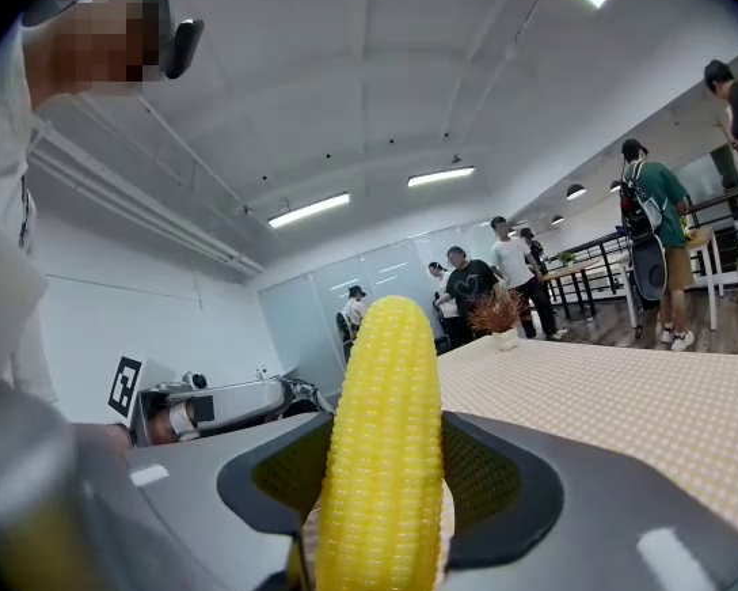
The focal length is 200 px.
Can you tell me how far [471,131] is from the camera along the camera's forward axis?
9.469 ft

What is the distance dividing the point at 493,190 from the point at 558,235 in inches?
92.26

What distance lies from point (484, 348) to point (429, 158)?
3.838 metres

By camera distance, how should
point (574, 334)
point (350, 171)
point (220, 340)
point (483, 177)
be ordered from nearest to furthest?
point (574, 334), point (220, 340), point (350, 171), point (483, 177)

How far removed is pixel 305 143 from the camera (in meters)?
2.475

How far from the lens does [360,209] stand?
3.950 m

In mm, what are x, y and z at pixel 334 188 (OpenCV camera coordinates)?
(-636, -1921, 3467)

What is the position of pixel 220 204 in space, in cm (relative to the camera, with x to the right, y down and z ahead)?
(-234.0, -144.0, 275.0)

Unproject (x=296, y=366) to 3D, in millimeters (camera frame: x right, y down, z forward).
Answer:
(-1292, 1227, 3412)

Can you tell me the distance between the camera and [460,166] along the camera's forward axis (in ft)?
11.839

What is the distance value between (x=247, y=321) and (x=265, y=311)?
0.472 m

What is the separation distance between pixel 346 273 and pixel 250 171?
2.269 metres

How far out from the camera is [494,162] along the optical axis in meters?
3.440

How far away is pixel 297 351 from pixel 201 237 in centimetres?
236.0

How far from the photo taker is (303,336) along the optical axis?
141.00 inches

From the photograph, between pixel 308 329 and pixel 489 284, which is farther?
pixel 308 329

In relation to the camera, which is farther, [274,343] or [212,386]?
[274,343]

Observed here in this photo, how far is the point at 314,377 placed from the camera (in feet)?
11.401

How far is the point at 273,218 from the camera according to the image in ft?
8.571

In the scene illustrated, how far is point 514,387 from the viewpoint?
43.7 cm

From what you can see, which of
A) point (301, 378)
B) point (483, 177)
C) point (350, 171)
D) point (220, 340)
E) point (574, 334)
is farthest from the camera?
point (483, 177)

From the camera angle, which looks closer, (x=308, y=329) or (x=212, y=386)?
(x=212, y=386)

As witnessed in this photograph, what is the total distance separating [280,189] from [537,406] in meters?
3.636
